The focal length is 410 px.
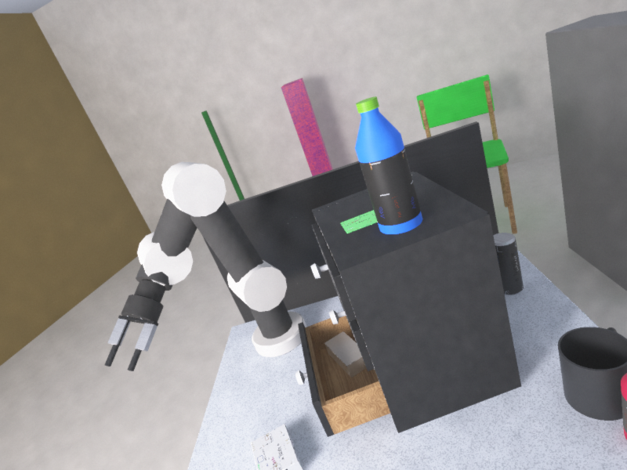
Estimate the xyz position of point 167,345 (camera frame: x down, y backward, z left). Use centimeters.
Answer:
(69.0, -257.4, 91.7)

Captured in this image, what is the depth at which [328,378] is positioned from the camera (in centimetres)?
83.5

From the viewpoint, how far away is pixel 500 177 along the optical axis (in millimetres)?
2623

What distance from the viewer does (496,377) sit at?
2.232 ft

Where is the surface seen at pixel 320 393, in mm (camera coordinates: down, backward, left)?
(276, -715, -12)

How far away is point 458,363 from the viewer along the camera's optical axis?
658mm

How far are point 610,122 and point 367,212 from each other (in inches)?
50.10

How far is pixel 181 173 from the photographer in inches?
31.45

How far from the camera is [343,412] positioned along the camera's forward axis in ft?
2.291

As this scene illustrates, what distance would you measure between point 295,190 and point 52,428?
81.01 inches

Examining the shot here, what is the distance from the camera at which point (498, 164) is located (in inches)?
87.22

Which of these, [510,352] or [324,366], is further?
[324,366]

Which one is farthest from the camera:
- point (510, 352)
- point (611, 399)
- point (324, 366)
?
point (324, 366)

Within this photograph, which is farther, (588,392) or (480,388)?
(480,388)

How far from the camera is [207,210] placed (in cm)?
83.7

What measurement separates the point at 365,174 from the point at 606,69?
4.336 feet

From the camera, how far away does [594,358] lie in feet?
2.147

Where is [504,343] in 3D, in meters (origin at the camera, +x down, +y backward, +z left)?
(0.174, -0.657, -0.305)

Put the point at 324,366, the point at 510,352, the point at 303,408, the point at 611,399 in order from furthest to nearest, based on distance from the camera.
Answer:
the point at 324,366, the point at 303,408, the point at 510,352, the point at 611,399

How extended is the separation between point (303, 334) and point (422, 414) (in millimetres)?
282

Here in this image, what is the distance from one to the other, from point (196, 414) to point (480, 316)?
1.669m

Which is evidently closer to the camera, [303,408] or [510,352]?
[510,352]

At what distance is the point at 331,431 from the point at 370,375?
0.464ft
